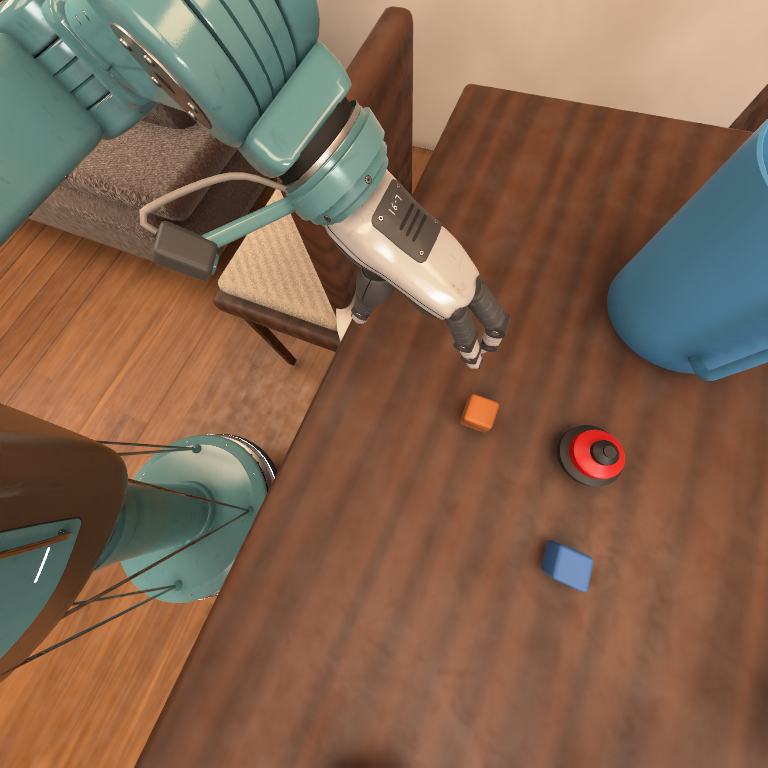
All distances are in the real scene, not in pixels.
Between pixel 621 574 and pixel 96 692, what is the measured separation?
1.57m

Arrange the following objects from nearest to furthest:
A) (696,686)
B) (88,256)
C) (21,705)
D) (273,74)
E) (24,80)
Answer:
(273,74)
(24,80)
(696,686)
(21,705)
(88,256)

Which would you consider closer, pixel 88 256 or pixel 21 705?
pixel 21 705

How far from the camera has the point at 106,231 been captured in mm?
1116

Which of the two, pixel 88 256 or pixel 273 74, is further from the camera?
pixel 88 256

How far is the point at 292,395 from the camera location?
1266mm

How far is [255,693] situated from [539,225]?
0.69 meters

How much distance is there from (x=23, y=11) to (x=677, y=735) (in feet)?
2.64

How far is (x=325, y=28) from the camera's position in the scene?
132.3 centimetres

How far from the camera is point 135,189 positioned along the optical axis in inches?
36.58

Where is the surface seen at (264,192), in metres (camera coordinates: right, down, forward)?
(-0.612, -0.980, 1.613)

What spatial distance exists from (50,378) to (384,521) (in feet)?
5.85

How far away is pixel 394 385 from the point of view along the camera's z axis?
418mm

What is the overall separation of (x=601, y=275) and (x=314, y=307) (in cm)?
55.8

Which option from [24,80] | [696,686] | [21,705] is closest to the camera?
[24,80]

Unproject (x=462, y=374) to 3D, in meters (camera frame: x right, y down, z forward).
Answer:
(0.103, -0.013, 0.415)

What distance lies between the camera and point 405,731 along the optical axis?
30.9 centimetres

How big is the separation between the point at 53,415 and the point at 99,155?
103.8 cm

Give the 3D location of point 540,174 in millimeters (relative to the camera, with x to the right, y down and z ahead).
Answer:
(252, -337, 506)

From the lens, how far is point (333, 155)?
152 millimetres

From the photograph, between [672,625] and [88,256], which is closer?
[672,625]

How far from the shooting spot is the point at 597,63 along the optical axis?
1108 mm

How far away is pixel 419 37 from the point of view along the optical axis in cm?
123.1
